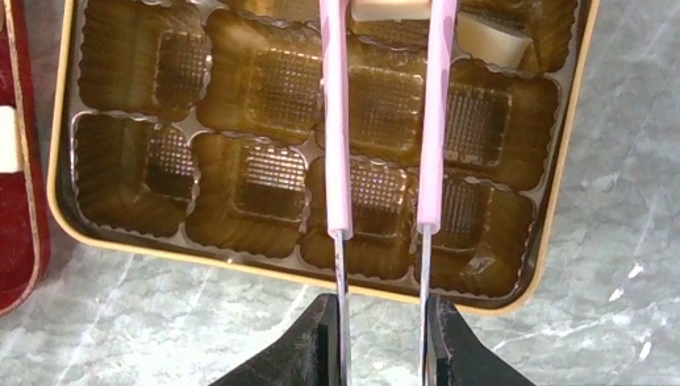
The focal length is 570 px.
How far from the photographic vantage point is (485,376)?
85 mm

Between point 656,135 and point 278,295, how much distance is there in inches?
7.50

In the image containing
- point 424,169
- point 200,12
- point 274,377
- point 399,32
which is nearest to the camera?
point 274,377

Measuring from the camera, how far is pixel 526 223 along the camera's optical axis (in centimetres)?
21.1

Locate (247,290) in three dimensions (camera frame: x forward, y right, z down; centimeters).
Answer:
(27.2, -4.2, 4.6)

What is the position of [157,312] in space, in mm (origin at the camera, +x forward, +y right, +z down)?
(276, -85, 57)

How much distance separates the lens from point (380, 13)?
185 mm

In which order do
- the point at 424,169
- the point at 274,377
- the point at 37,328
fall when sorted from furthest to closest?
the point at 37,328
the point at 424,169
the point at 274,377

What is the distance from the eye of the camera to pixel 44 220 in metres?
0.266

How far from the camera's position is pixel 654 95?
0.248 m

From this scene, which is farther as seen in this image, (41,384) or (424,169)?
(41,384)

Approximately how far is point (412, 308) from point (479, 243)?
0.046 meters

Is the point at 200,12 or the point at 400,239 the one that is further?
the point at 400,239

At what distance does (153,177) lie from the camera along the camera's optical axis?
0.865ft

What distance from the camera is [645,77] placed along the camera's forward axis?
24.8 centimetres

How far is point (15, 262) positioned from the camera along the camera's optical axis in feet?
0.914

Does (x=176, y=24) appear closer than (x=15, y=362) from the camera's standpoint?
Yes

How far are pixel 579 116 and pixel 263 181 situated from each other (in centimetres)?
14.5

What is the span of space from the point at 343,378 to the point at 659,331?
19.2cm

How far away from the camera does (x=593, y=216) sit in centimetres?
25.3

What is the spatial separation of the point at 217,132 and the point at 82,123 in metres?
0.047

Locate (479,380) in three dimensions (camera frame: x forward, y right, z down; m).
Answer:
(0.083, 0.021, 0.028)

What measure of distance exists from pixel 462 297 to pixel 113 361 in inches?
6.82
